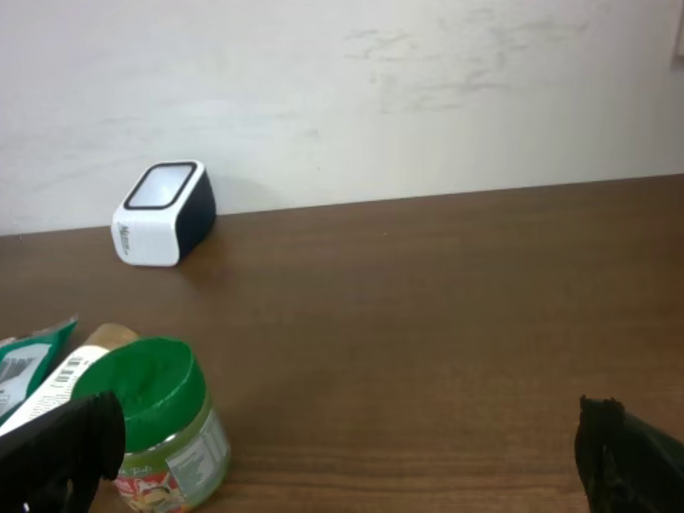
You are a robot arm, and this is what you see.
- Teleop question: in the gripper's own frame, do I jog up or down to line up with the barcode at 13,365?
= down
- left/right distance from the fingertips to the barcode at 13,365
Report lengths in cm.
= left by 26.3
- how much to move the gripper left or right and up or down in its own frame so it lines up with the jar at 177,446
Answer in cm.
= left by 8.4 / down by 12.1
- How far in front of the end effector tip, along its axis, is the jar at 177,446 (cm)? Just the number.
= 10.6
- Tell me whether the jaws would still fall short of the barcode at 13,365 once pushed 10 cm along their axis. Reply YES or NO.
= YES
